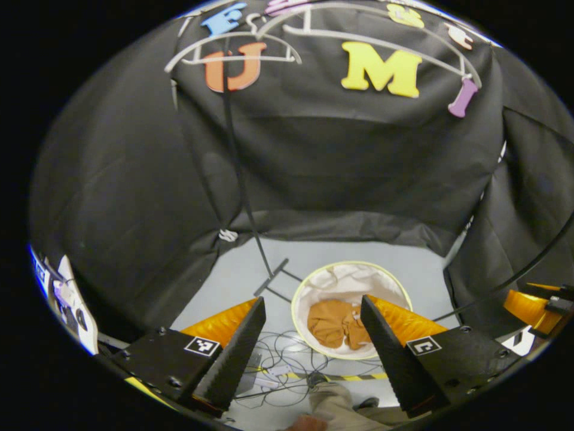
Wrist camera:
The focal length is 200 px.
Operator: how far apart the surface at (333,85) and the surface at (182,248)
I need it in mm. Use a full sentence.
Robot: From the surface at (333,85) to the surface at (182,248) it is 1129 millimeters.
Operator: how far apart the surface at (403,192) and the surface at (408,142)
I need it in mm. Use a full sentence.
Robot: From the surface at (403,192) to the surface at (408,142) it is 289 millimeters.
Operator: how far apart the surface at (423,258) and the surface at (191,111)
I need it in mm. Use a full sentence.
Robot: From the surface at (423,258) to the surface at (191,111) it is 1577 millimeters.
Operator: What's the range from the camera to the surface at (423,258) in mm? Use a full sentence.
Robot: In camera coordinates, the surface at (423,258) has a depth of 926 millimeters.
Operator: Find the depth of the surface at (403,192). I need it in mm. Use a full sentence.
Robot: The distance between the lens and the surface at (403,192) is 781 millimeters.
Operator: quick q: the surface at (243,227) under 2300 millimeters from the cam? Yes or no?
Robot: yes
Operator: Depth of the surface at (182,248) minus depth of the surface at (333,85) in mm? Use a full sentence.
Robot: The surface at (182,248) is farther from the camera than the surface at (333,85) by 400 millimeters.
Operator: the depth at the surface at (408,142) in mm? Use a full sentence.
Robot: The distance from the camera to the surface at (408,142) is 603 millimeters.
